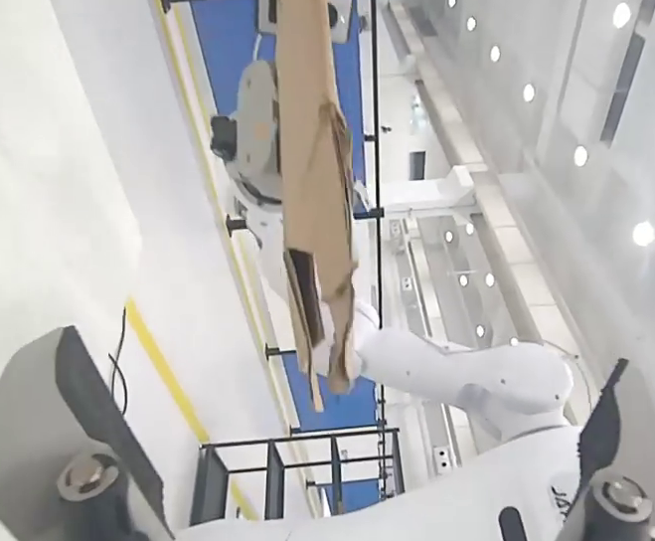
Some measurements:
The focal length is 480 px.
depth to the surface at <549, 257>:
5.74 m
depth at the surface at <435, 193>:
6.48 m
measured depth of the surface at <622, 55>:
4.58 m
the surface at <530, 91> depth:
5.90 m
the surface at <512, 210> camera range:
6.27 m
